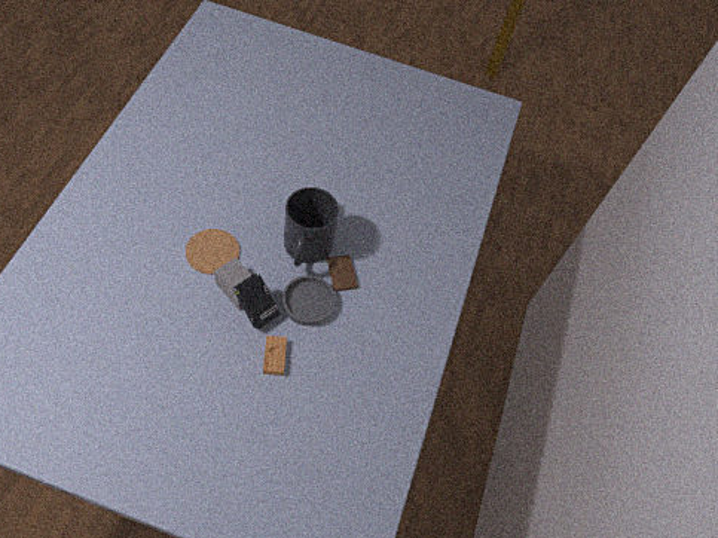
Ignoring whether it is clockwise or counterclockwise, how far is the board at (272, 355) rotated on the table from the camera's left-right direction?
89 deg

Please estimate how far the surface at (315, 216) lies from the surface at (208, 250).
19.3 cm

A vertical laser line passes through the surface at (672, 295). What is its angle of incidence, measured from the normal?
90 deg

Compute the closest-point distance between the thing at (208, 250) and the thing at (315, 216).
7.7 cm

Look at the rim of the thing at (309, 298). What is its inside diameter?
7.9 cm

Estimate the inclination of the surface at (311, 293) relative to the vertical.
90 deg

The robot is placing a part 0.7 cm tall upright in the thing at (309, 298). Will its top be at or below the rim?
Yes

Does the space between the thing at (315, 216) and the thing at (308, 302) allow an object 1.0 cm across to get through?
Yes

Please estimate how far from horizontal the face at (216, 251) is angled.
0 deg

